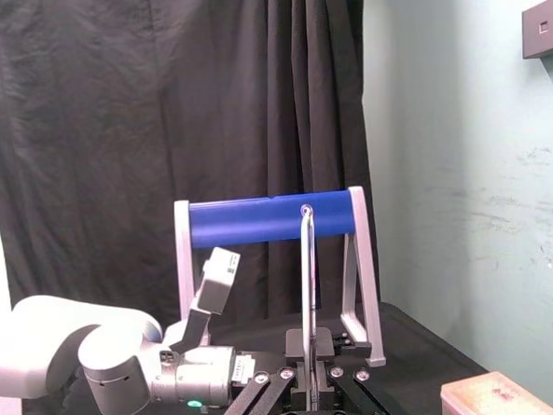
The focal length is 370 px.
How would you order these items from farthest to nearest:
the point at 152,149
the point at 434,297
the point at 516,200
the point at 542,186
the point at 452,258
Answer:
the point at 152,149 > the point at 434,297 > the point at 452,258 > the point at 516,200 > the point at 542,186

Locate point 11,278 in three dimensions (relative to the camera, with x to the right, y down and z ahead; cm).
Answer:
(-96.6, 25.9, 135.4)

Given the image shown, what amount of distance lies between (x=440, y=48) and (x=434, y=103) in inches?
5.52

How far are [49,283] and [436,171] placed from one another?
1389 mm

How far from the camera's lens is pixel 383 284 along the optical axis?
141.2cm

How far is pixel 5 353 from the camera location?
357 millimetres

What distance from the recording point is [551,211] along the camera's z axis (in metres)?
0.69

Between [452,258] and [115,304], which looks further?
[115,304]

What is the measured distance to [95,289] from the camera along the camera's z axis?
1.35 metres

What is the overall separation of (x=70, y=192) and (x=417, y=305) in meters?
1.26

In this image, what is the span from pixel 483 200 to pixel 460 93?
0.27 m

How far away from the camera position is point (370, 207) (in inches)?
37.64

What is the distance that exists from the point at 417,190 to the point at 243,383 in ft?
3.02

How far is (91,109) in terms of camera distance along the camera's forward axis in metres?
1.28

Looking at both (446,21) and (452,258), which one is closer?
(446,21)

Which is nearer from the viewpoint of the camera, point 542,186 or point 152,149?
point 542,186

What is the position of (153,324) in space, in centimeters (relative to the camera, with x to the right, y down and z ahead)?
(-13.9, 13.2, 41.9)

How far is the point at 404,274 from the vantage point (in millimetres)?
1256

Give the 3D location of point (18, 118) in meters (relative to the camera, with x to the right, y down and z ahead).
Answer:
(-0.929, -0.319, 1.335)

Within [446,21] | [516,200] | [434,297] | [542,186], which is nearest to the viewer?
[542,186]

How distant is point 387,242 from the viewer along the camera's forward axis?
4.395ft

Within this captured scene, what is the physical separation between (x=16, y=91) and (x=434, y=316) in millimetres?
1617

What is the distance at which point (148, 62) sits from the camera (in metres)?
1.23
